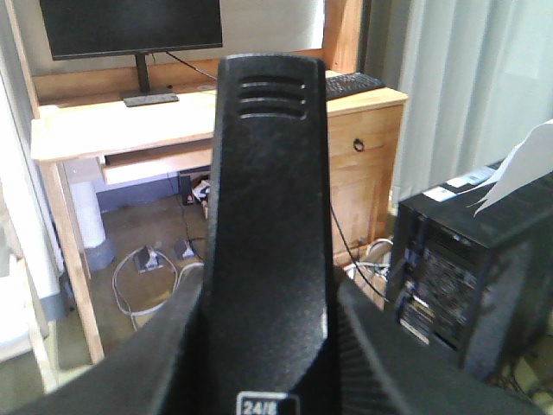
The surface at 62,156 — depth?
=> 102.4 centimeters
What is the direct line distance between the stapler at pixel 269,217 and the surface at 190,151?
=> 110.1 centimeters
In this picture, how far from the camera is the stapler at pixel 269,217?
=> 10.8 centimeters
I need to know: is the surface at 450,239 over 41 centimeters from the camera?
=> yes
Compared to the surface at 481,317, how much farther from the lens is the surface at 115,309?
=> 52.5 centimeters
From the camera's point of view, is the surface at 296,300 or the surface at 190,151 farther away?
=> the surface at 190,151
